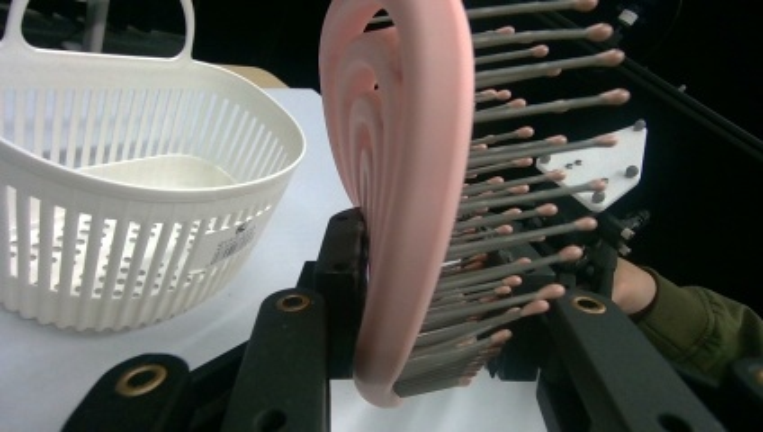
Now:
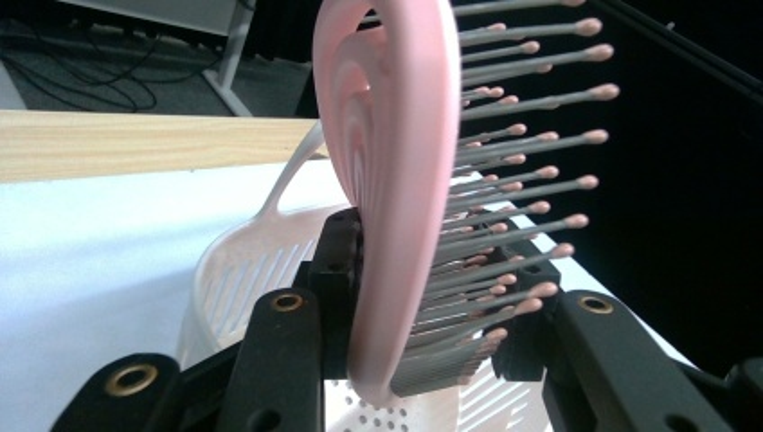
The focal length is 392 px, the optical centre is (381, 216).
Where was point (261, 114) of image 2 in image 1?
hidden
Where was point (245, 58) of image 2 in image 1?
[115, 30]
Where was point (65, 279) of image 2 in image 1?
out of view
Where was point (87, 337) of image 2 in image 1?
out of view
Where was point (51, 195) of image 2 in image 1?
out of view
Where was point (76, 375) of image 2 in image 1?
out of view
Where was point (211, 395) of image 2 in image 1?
on the gripper
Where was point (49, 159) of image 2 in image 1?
out of view
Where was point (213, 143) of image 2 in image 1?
hidden
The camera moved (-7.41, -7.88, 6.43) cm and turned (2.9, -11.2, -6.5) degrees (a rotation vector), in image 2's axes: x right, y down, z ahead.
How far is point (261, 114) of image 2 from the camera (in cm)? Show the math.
In image 1: hidden, so can't triangulate
Depth ≈ 171.3 cm
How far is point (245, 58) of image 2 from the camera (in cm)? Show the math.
In image 1: (115, 30)
Lens distortion: small
With the camera's turn undone = (115, 30) rotated by (-2.9, 11.2, 6.5) degrees = (237, 49)
Disparity in y = 49 − 58 = -9 px, too small to triangulate
Depth ≈ 204.7 cm
